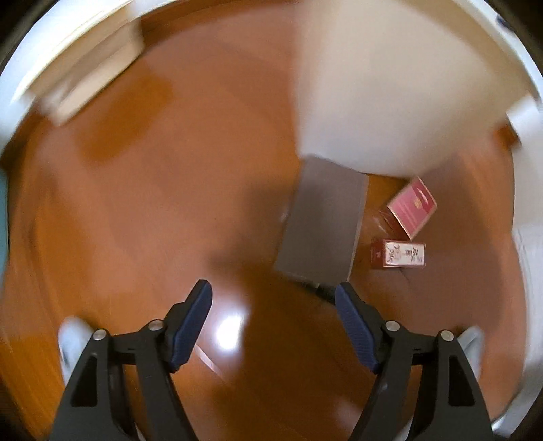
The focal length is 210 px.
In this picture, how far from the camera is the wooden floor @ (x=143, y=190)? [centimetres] Roughly 22.2 cm from the viewpoint.
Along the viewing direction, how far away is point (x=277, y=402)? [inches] The camera is 7.1 in from point (x=277, y=402).
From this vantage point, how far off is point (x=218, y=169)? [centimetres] 23.4 cm, roughly.
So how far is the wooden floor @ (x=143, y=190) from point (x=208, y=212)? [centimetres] Best guess: 9.5 cm.
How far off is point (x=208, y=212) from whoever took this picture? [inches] The camera is 8.8 in from point (x=208, y=212).
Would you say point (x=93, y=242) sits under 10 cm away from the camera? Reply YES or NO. NO
